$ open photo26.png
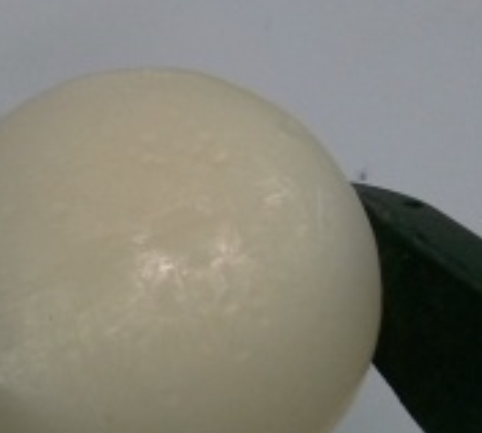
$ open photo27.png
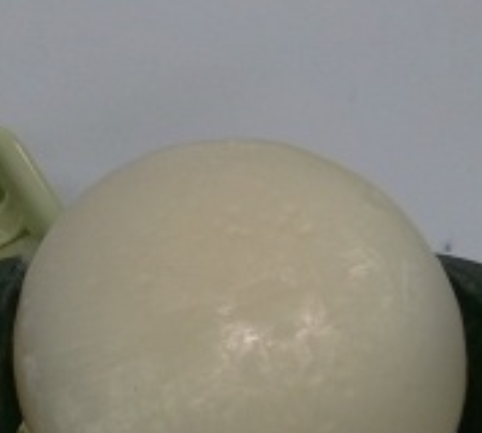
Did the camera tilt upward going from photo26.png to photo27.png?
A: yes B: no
A
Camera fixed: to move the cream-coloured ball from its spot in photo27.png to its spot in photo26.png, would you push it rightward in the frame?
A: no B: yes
A
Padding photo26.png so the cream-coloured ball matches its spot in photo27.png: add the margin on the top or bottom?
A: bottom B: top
B
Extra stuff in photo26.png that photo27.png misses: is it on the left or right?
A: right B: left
A
